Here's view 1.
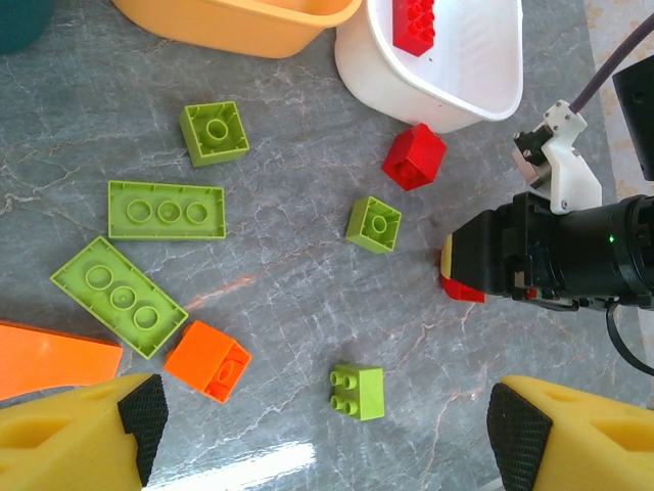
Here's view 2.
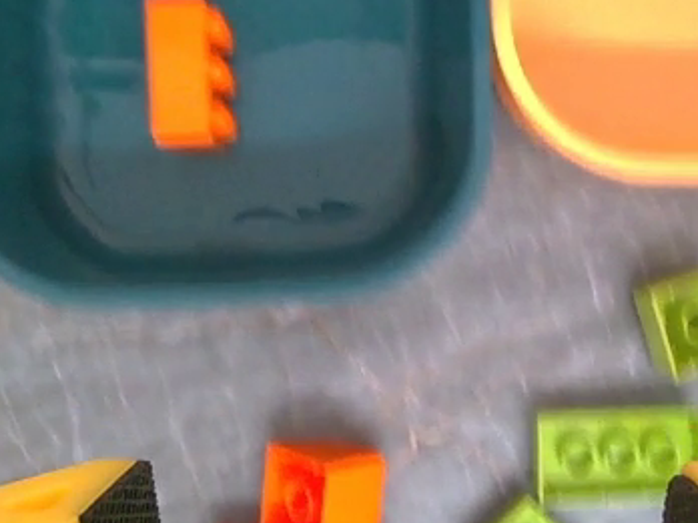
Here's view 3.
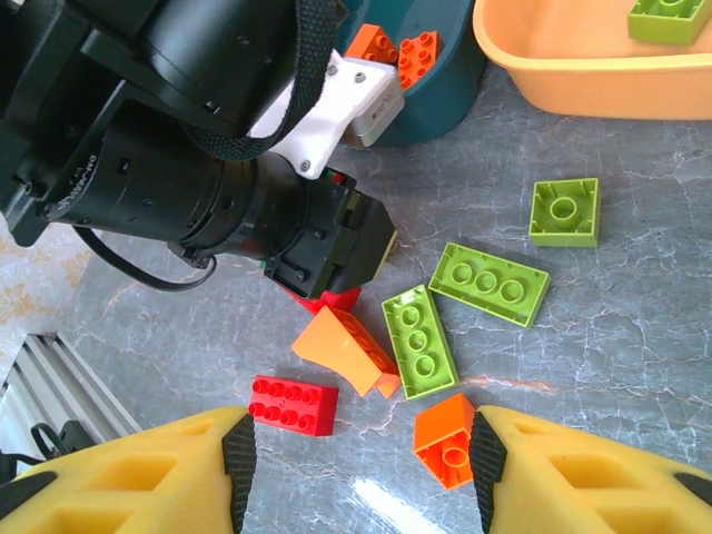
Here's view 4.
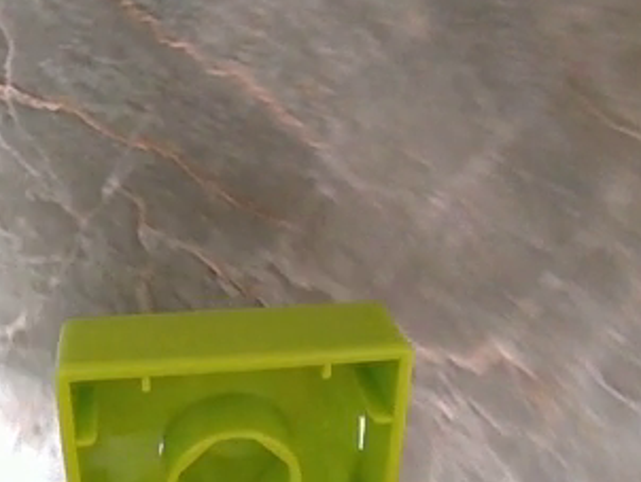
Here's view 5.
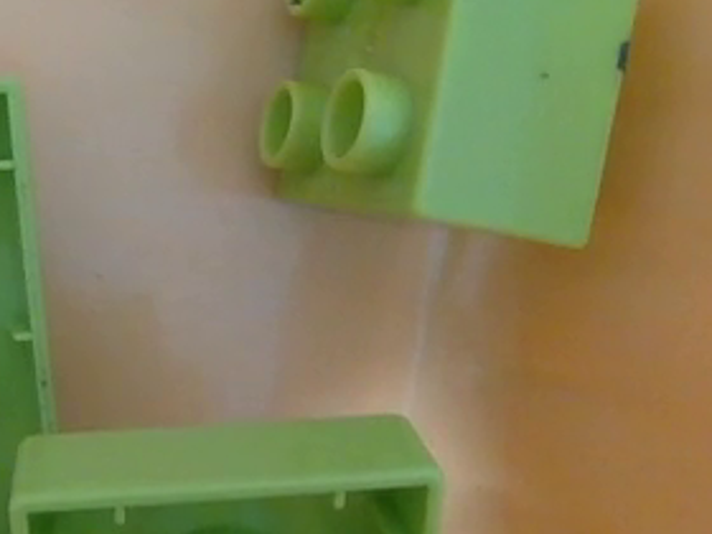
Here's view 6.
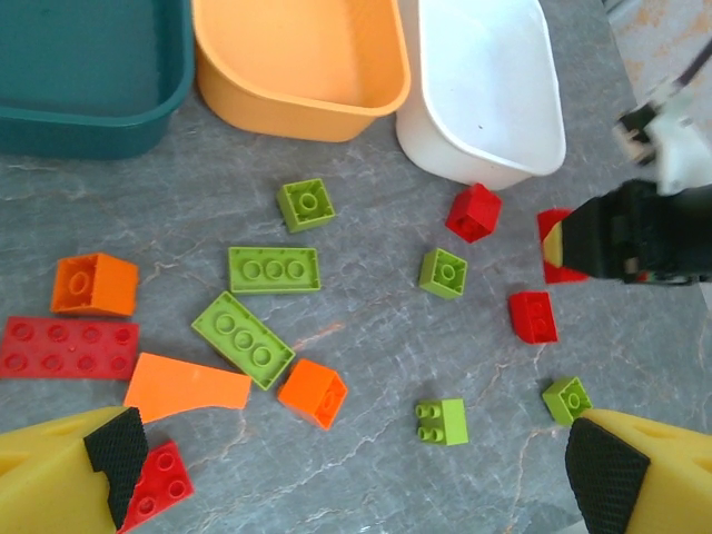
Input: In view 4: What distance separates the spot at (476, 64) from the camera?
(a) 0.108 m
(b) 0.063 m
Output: a
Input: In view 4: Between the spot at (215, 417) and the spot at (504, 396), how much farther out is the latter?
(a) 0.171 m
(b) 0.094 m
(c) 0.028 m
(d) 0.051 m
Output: d
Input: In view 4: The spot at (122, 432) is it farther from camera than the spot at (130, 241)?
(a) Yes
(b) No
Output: b
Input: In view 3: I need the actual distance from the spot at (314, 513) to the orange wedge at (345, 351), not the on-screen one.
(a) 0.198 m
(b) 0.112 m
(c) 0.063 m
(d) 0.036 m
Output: b
